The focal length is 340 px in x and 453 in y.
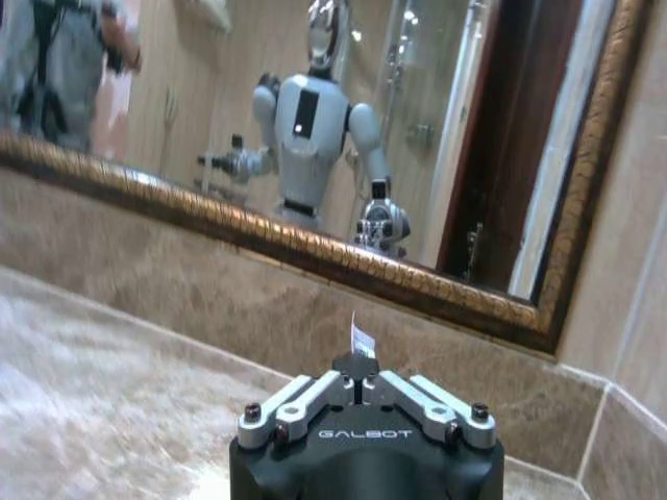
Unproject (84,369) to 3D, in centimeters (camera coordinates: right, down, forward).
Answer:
(-32.0, 10.8, 42.8)

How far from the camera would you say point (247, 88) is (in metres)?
2.894

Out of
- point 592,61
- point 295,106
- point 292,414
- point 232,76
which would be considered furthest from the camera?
point 232,76

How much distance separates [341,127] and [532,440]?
1070mm

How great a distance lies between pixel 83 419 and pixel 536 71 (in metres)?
1.588

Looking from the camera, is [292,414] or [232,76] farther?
[232,76]

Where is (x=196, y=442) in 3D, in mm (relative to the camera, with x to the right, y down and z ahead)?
(-157, 156, 379)

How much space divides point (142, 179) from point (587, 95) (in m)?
0.634

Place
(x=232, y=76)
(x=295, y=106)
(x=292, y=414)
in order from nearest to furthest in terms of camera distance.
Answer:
(x=292, y=414) < (x=295, y=106) < (x=232, y=76)

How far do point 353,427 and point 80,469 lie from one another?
1.063 feet

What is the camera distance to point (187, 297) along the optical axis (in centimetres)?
54.1

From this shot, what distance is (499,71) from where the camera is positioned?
1.505 metres

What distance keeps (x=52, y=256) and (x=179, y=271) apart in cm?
22.6

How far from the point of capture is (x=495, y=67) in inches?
59.25

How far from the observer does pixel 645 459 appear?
1.349ft

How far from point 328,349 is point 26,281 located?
51.1cm

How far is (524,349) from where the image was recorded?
500 mm

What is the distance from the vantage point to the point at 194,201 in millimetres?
509

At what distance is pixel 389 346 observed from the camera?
1.695ft

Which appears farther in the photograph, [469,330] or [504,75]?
[504,75]

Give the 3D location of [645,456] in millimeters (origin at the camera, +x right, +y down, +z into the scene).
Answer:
(373, 182, 412)

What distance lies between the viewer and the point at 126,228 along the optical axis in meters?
0.541
